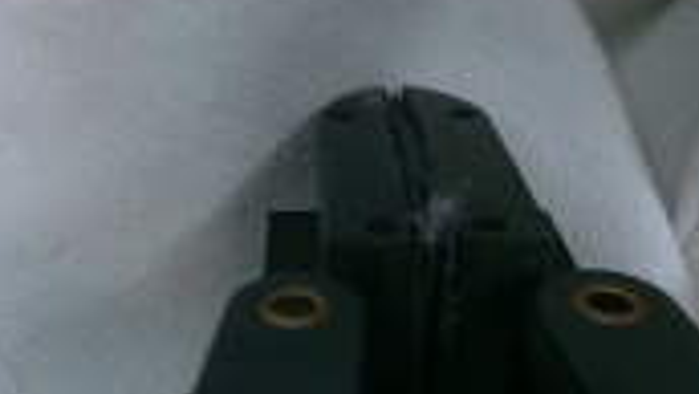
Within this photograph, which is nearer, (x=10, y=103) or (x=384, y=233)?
(x=384, y=233)

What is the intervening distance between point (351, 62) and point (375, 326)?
5.1cm

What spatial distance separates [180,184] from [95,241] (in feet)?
0.055

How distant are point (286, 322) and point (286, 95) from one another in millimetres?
57

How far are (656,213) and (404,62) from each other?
4.0 centimetres

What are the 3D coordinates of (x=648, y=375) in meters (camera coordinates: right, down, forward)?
(0.021, 0.013, 0.065)

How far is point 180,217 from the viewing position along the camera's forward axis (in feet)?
0.411

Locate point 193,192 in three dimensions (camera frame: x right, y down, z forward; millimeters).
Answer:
(-22, -1, 125)

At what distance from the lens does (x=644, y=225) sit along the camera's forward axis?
0.114m

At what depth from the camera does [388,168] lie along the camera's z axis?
0.306 feet

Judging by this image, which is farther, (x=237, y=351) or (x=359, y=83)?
(x=359, y=83)

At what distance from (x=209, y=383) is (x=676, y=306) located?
37 mm

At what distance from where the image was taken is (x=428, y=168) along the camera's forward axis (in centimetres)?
9.3

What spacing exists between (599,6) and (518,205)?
0.238 feet

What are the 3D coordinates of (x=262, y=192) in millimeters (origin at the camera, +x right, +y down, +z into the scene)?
(-13, -1, 126)

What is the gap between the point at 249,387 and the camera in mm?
64

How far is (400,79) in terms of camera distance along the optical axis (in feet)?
0.415

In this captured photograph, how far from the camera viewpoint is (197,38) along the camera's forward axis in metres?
0.134

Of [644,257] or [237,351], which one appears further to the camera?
[644,257]

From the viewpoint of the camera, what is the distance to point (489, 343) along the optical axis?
82 millimetres

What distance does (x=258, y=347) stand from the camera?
0.068 metres
